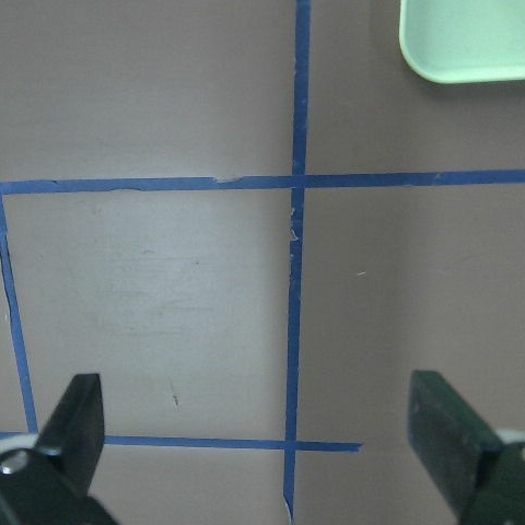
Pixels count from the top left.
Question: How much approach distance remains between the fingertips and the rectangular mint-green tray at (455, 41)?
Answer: 0.215 meters in the pointing direction.

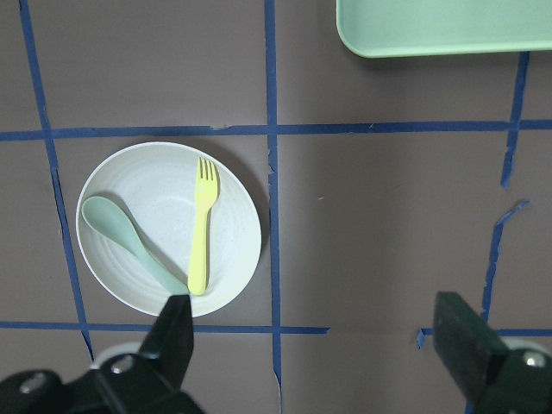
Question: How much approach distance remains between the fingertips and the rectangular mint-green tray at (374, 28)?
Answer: 0.250 meters in the pointing direction.

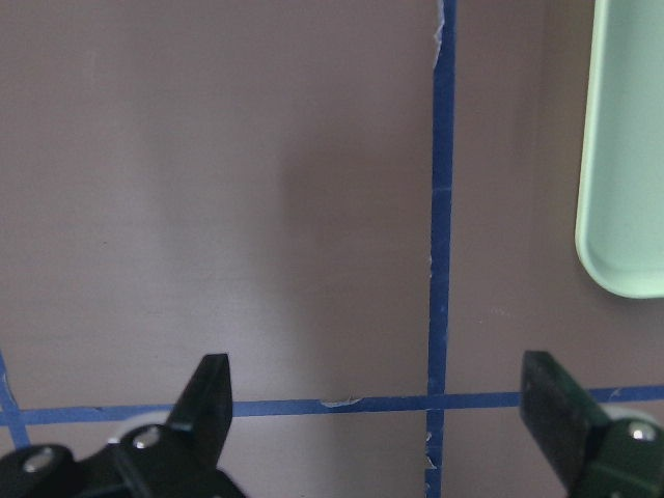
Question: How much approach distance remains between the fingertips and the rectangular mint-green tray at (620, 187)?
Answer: 0.083 meters in the pointing direction.

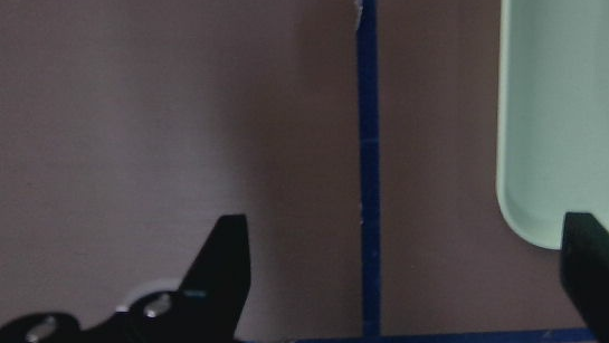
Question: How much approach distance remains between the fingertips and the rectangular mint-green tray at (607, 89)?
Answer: 0.104 meters in the pointing direction.

